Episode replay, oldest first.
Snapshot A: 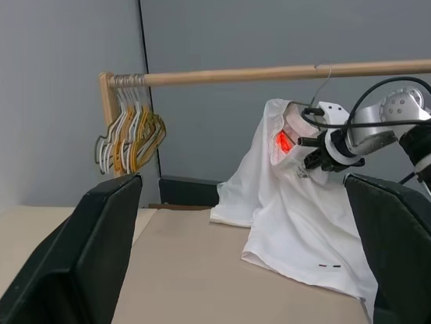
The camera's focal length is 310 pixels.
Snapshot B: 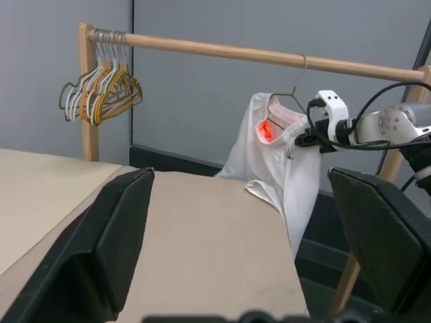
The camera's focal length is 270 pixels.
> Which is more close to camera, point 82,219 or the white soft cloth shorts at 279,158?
Point 82,219
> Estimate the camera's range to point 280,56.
54.9 cm
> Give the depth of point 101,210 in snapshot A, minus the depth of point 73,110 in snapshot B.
-47.4 cm
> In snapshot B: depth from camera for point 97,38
61.8 cm
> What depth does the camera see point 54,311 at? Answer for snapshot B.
5.6 cm
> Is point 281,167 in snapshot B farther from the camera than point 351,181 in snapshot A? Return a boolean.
True
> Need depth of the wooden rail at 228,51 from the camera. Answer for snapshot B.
58.1 cm
